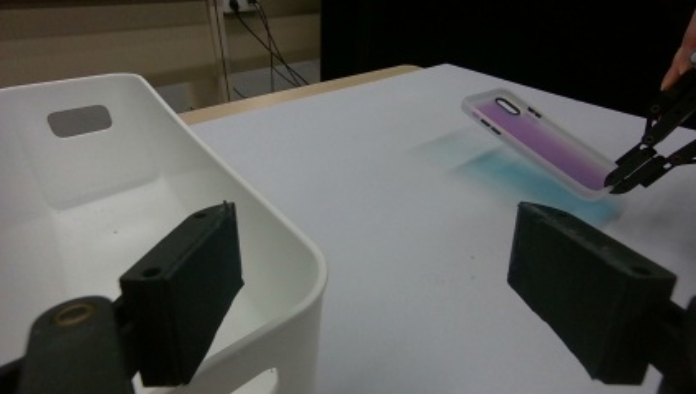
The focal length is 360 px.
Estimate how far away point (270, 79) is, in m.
1.769
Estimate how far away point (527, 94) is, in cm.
58.8
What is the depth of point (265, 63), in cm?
168.8
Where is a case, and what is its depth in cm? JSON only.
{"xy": [542, 143], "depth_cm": 32.4}
